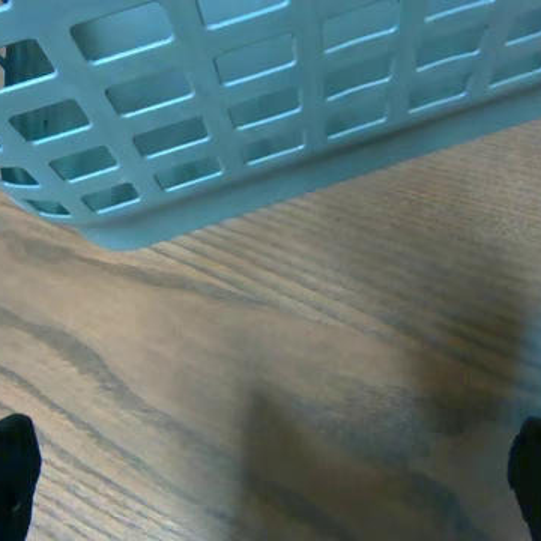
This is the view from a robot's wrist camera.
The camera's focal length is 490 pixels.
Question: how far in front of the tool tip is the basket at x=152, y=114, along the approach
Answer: The axial distance from the jaws to the basket at x=152, y=114 is 9.7 centimeters.

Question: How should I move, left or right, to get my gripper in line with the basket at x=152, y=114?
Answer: Aligning the TCP with the basket at x=152, y=114 requires a shift to the left.

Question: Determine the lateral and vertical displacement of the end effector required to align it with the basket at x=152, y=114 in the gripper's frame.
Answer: The alignment correction needed for the basket at x=152, y=114 in the gripper frame is 3.9 centimeters left and 4.8 centimeters up.

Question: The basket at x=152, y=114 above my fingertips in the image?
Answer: Yes.

